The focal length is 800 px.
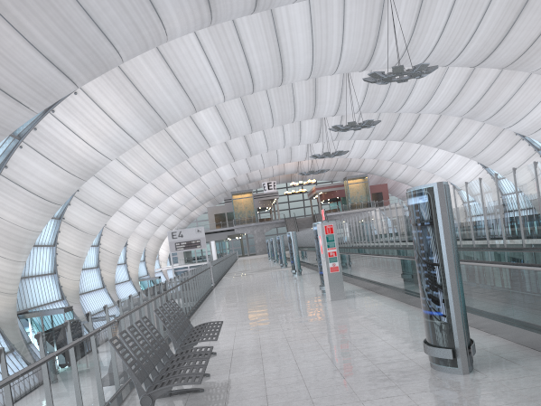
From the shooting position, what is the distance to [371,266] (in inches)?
787

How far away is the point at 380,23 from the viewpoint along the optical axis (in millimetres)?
45741

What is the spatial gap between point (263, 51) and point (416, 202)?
39.1 m

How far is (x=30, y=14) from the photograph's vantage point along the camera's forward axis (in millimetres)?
27402

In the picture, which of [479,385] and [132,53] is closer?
[479,385]

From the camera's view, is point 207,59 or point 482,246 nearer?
point 482,246

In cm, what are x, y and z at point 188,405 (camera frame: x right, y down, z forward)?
(-83, 205, 805)

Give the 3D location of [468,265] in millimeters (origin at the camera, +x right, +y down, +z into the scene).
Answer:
(2757, 869, 11058)

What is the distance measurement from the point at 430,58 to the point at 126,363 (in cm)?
4694

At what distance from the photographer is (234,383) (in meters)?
8.97

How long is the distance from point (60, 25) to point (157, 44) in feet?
21.4

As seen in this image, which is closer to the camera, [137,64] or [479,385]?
[479,385]

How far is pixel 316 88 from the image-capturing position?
64.1 meters

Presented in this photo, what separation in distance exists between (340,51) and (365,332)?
3798cm

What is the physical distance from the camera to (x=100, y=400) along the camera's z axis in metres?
8.13

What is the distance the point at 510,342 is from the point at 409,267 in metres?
6.05

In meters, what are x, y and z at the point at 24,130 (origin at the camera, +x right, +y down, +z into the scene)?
(-13.25, -3.88, 43.88)

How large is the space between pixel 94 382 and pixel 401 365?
325 centimetres

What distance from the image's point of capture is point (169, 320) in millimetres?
10148

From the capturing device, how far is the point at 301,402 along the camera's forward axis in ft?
24.3

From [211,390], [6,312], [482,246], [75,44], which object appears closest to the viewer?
[211,390]

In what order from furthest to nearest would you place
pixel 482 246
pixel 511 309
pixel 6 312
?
1. pixel 6 312
2. pixel 482 246
3. pixel 511 309

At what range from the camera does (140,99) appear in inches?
1818
